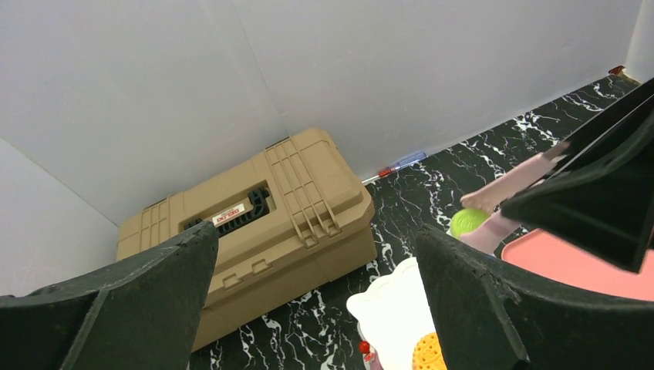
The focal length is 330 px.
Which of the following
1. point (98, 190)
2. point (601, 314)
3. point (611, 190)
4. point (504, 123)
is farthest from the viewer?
point (504, 123)

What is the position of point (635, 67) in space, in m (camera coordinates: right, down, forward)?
(0.731, -0.281, 0.766)

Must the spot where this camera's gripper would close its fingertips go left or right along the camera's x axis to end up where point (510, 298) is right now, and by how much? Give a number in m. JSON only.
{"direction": "right", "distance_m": 0.046}

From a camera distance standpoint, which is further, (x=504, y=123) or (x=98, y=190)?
(x=504, y=123)

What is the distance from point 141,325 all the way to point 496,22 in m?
0.77

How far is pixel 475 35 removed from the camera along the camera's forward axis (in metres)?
0.65

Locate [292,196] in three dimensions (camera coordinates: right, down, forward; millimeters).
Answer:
(-44, 14, 525)

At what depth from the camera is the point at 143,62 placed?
1.751 ft

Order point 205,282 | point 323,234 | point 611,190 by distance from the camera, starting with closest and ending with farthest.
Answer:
1. point 205,282
2. point 611,190
3. point 323,234

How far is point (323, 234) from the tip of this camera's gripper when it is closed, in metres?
0.35

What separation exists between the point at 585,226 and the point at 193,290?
0.22 meters

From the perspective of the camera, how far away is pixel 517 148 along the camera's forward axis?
2.366 feet

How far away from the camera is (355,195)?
49.9 centimetres

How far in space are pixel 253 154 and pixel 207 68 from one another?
19.3cm

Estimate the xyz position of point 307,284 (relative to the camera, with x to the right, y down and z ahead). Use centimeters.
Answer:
(-2.5, 17.8, 61.4)

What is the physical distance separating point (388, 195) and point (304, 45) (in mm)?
360

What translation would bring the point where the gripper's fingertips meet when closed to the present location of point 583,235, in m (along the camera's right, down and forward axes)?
(0.161, 0.011, 0.050)

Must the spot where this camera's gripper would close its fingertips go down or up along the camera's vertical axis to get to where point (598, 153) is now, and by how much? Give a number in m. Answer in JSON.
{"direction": "up", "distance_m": 0.039}

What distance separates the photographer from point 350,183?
0.51 m

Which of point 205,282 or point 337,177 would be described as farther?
point 337,177

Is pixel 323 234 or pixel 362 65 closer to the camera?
pixel 323 234

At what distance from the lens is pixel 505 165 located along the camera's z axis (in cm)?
70.2

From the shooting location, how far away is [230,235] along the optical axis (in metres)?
0.51

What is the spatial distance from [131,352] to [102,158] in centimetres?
63.4

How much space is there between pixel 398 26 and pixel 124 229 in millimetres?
620

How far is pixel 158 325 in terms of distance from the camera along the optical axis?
95mm

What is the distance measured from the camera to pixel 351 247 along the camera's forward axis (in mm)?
578
